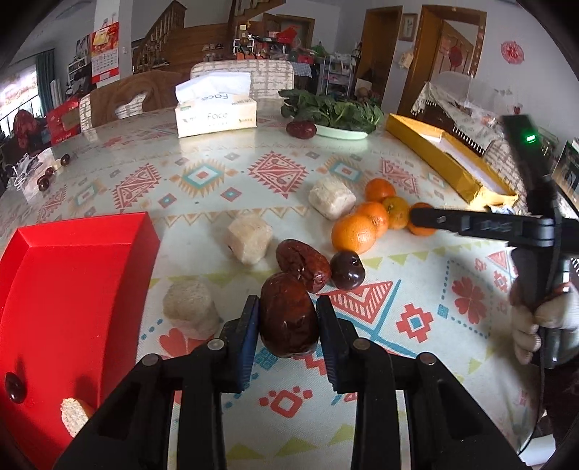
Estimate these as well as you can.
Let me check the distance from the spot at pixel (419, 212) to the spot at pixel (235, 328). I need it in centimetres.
18.2
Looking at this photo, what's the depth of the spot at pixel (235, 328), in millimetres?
91
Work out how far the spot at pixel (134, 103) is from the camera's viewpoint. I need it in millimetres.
565
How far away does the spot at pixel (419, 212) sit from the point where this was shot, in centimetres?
18.0
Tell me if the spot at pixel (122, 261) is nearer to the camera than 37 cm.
Yes
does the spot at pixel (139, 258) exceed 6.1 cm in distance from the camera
Yes
